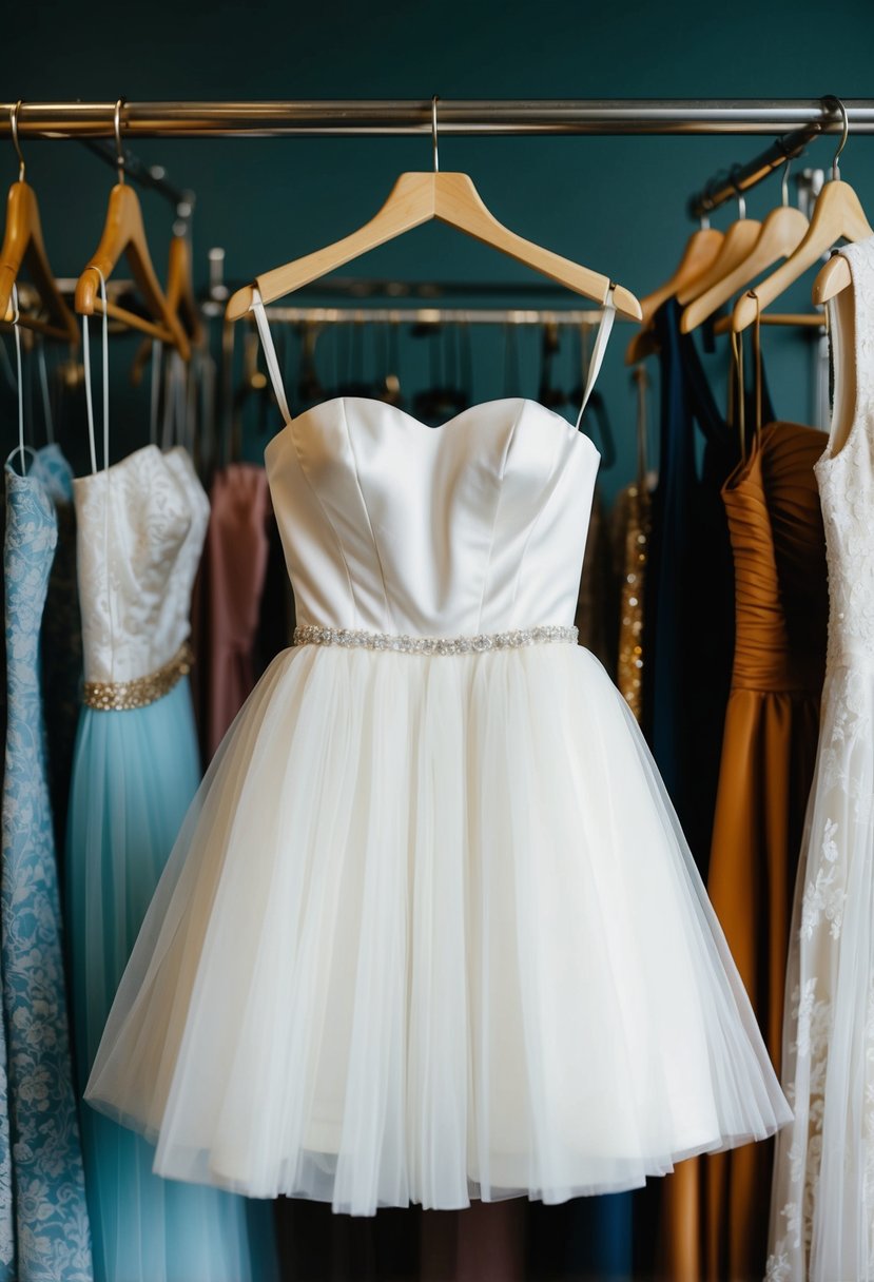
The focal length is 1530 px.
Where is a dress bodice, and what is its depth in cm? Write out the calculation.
Position in the image: (432, 517)
Edges: (275, 511), (586, 522)
Span in the image = sqrt((586 - 275)**2 + (522 - 511)**2) = 311 px
Physical span ~ 33.0 cm
Distance from the camera = focal length * physical span / span in the image = 1530 * 33.0 / 311 = 162.3 cm
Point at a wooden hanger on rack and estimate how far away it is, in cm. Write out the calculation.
Position in the image: (426, 209)
Edges: (233, 294), (622, 286)
Span in the image = sqrt((622 - 233)**2 + (294 - 286)**2) = 389 px
Physical span ~ 42.0 cm
Distance from the camera = focal length * physical span / span in the image = 1530 * 42.0 / 389 = 165.2 cm
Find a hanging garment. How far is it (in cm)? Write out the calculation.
Position in the image: (433, 862)
Edges: (414, 421), (433, 1203)
Span in the image = sqrt((433 - 414)**2 + (1203 - 421)**2) = 782 px
Physical span ~ 78.2 cm
Distance from the camera = focal length * physical span / span in the image = 1530 * 78.2 / 782 = 153.0 cm
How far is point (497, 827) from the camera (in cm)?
152.6
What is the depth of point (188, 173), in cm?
230.0
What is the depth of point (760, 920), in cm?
170.1
